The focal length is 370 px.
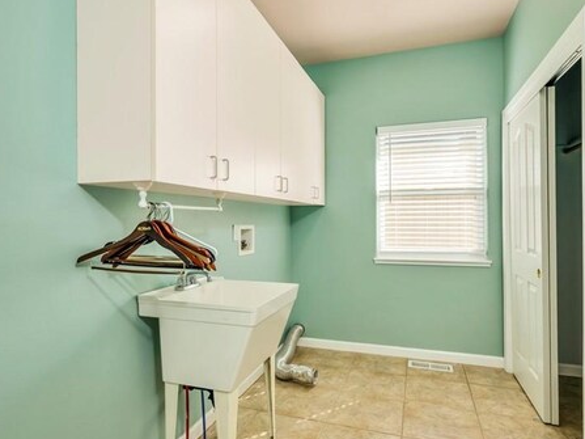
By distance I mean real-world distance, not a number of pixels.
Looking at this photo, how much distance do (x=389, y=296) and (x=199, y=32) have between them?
105 inches

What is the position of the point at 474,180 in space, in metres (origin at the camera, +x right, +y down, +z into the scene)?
(1.51, -0.32, 3.15)

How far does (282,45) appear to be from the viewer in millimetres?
2474

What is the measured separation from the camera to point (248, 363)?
1.53m

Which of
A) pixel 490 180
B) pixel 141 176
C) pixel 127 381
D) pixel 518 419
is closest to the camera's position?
pixel 141 176

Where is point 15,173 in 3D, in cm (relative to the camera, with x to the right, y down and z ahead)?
(-87, -14, 112)

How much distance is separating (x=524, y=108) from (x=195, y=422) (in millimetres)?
2867

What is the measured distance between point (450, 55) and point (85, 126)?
3.00 metres

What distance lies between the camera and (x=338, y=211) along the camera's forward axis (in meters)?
3.49

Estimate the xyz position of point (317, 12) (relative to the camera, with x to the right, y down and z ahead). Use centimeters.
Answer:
(17, -148, 271)

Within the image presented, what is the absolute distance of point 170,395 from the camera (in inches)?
63.0

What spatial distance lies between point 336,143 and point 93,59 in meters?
2.46

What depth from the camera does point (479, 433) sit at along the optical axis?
211cm

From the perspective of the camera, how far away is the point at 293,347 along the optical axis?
3159 millimetres

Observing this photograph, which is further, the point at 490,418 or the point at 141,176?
the point at 490,418

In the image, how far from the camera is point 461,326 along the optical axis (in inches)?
124

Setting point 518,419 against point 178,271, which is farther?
point 518,419

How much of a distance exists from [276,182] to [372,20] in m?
1.51

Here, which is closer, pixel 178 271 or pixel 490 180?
pixel 178 271

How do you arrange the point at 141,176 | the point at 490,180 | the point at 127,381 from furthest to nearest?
the point at 490,180, the point at 127,381, the point at 141,176

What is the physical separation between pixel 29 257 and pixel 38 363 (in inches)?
14.0

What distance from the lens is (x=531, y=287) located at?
8.02ft

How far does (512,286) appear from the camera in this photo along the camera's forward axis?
113 inches
